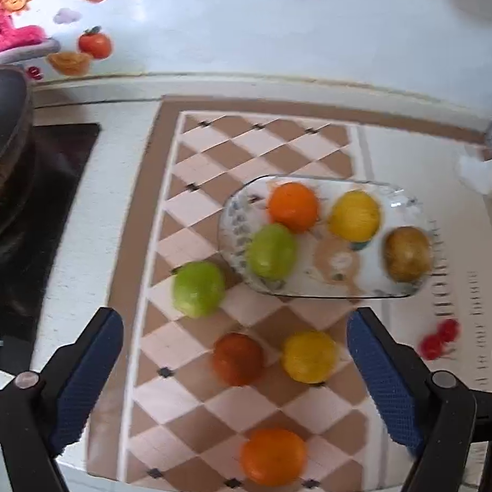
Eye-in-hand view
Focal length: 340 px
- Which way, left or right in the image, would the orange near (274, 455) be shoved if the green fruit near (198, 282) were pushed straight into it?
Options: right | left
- right
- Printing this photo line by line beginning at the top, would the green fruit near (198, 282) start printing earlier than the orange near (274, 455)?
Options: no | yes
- yes
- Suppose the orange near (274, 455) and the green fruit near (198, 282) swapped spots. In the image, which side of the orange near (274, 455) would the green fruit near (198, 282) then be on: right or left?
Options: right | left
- right
